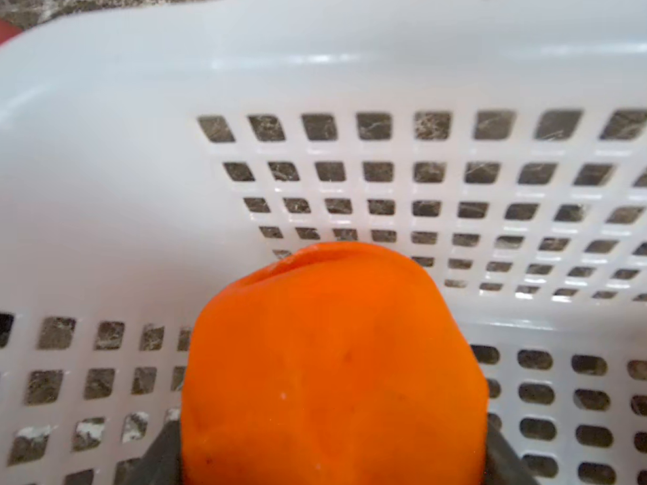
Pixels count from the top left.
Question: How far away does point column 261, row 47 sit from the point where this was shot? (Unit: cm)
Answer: ~6.8 cm

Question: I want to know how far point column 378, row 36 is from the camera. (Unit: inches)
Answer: ~2.5 in

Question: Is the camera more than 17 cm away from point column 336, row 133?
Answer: No

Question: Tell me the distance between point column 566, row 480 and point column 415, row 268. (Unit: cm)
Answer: ~9.0 cm

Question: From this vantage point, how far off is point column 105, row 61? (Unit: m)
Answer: ~0.074 m

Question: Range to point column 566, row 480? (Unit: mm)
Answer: ~136 mm

